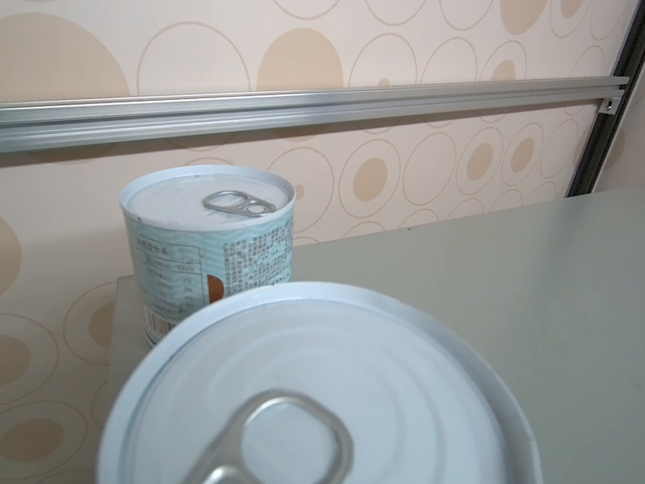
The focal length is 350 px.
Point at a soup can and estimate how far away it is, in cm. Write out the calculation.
Pixel: (315, 435)
Opposite edges: (105, 426), (529, 426)
Apparent span = 529 - 105 = 424 px
True span ≈ 7.5 cm
Depth = focal length · true span / apparent span = 350 · 7.5 / 424 = 6.2 cm
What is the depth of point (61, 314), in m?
0.357
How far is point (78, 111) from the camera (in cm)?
27.1
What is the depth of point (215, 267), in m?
0.133
